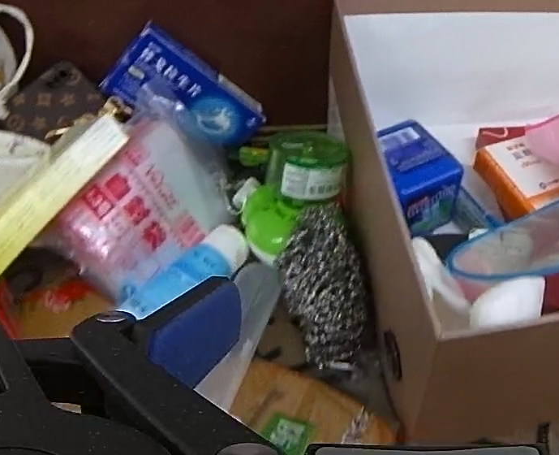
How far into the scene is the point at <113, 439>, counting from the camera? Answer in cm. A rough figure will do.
about 7 cm
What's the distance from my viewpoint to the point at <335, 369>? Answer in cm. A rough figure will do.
about 33 cm
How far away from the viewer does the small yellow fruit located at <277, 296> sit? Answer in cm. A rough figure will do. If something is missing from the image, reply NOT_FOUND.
NOT_FOUND
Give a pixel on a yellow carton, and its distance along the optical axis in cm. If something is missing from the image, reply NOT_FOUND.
<40, 206>, 31 cm
